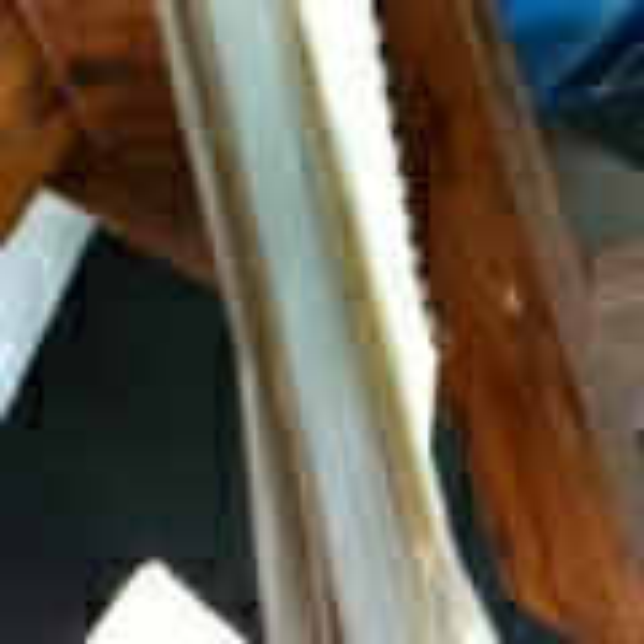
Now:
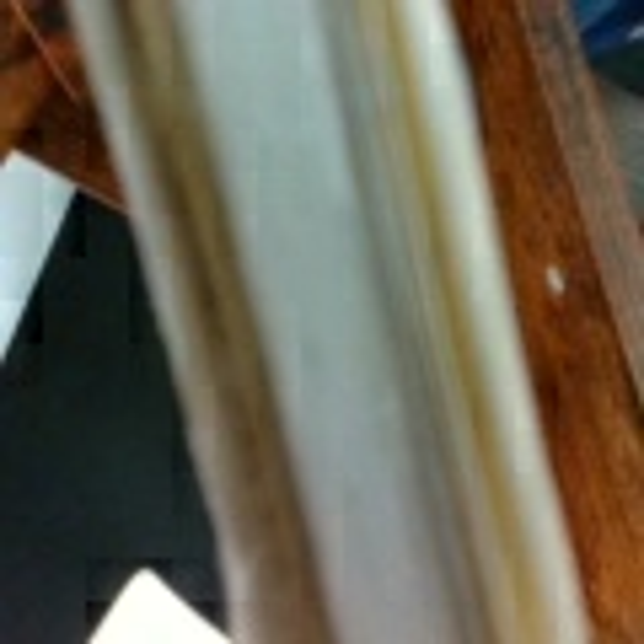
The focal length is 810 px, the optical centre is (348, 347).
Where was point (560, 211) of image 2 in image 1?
[514, 240]
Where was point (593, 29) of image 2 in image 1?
[556, 90]
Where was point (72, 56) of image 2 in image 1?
[100, 108]
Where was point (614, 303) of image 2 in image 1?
[556, 315]
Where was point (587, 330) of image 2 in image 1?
[537, 340]
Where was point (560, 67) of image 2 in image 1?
[511, 122]
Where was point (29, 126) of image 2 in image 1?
[59, 168]
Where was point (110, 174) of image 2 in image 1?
[128, 211]
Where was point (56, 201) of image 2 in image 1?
[75, 238]
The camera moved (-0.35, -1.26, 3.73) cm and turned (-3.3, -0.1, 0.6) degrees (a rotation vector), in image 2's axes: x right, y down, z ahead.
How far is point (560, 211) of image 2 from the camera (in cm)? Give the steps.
Same point in image 1: (514, 240)
Lens distortion: small
With the camera's turn undone = (514, 240) rotated by (3.3, 0.1, -0.6) degrees = (516, 190)
Disparity in x = 516 - 560 = -44 px
Pixels from centre = 516 - 348 = 168 px
Depth = (focal length * move right - pixels from centre * move ahead) / disparity = (810 * (-0.35) - 168 * 3.73) / (-44) = (-283.5 - 626.64) / (-44) = -910.14 / (-44) = 20.7 cm
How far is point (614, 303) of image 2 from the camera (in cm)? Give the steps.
Same point in image 1: (556, 315)
Lens distortion: small
With the camera's turn undone = (556, 315) rotated by (3.3, 0.1, -0.6) degrees = (558, 266)
Disparity in x = 558 - 614 = -56 px
Pixels from centre = 558 - 348 = 210 px
Depth = (focal length * move right - pixels from centre * move ahead) / disparity = (810 * (-0.35) - 210 * 3.73) / (-56) = (-283.5 - 783.3) / (-56) = -1066.8 / (-56) = 19.1 cm
